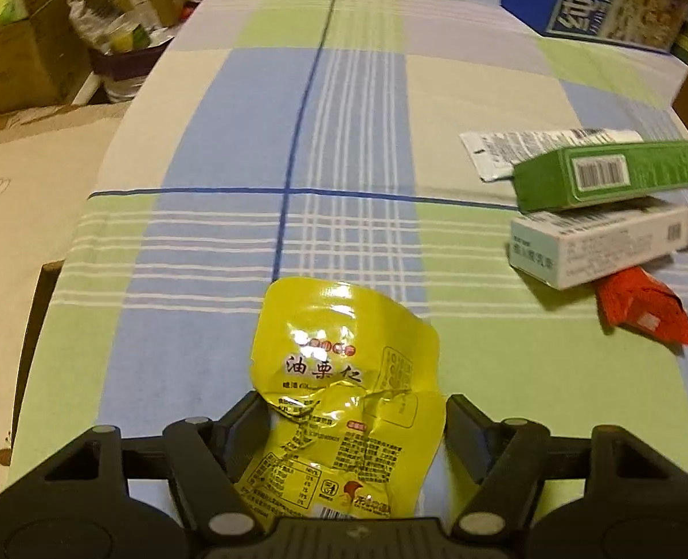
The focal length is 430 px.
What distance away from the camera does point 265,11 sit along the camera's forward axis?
1.229ft

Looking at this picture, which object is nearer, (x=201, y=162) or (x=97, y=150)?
(x=201, y=162)

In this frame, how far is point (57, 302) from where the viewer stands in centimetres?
19.1

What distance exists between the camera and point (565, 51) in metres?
0.378

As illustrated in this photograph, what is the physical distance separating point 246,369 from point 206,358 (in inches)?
0.76

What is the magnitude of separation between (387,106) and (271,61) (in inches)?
4.32

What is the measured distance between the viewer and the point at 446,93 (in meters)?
0.300

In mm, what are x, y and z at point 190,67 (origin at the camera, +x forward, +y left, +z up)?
(310, 129, 178)

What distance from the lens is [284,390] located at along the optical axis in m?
0.142

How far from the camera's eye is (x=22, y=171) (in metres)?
0.651

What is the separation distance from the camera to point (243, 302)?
197 mm

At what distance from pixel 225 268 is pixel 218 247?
0.014 meters

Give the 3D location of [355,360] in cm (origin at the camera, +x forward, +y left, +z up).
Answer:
(14.5, -0.4, -2.8)

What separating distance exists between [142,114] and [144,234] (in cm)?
11.9

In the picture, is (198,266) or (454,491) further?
(198,266)

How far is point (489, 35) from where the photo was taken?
37.3 centimetres

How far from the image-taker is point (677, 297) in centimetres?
18.1

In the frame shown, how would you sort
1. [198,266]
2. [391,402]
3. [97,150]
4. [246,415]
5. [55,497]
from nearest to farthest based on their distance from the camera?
[55,497] → [246,415] → [391,402] → [198,266] → [97,150]

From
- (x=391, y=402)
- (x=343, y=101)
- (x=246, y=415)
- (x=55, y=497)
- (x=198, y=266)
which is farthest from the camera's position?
(x=343, y=101)

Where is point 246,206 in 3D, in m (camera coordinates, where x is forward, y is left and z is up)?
(0.229, 0.054, 0.040)

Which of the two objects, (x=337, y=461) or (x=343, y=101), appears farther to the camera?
(x=343, y=101)

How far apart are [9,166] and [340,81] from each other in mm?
780

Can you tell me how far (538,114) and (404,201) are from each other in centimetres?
15.9
